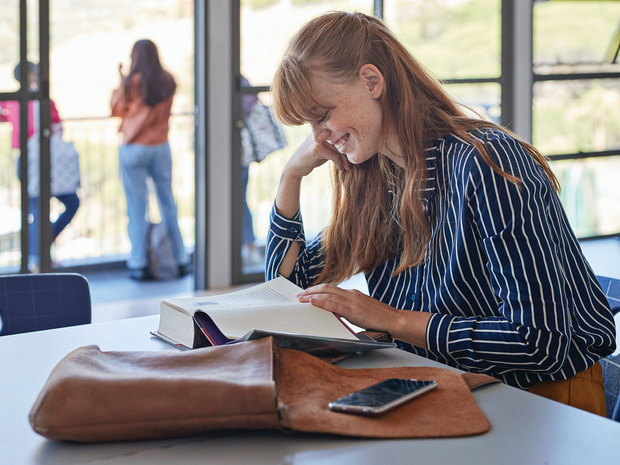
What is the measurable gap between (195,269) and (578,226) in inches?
121

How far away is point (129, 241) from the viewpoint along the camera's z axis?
14.9 feet

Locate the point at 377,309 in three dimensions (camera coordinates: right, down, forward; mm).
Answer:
(124, 141, 1306)

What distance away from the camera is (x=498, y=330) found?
1205 millimetres

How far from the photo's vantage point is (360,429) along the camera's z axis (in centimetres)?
87

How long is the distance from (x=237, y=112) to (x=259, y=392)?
3.51 meters

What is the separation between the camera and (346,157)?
163 centimetres

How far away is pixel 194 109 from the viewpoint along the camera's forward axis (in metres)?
4.21

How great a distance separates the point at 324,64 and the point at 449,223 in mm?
394

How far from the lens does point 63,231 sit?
175 inches

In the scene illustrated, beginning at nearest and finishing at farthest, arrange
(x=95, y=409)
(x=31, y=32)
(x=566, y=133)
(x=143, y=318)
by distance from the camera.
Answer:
(x=95, y=409) < (x=143, y=318) < (x=31, y=32) < (x=566, y=133)

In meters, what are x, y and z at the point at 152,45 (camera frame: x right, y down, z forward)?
(-0.93, -1.11, 4.23)

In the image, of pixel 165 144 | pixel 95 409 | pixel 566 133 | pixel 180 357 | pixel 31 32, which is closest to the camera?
pixel 95 409

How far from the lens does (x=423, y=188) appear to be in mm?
1426

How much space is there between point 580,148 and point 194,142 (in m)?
3.03

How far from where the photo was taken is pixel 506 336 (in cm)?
119

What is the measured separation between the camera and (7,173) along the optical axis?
4004 millimetres

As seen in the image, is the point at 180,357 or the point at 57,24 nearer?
the point at 180,357

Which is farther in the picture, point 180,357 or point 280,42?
point 280,42

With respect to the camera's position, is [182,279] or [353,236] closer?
[353,236]

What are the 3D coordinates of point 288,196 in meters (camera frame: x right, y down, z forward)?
(-0.05, -0.09, 1.71)

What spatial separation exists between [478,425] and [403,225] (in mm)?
630

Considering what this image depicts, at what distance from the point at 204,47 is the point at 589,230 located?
131 inches
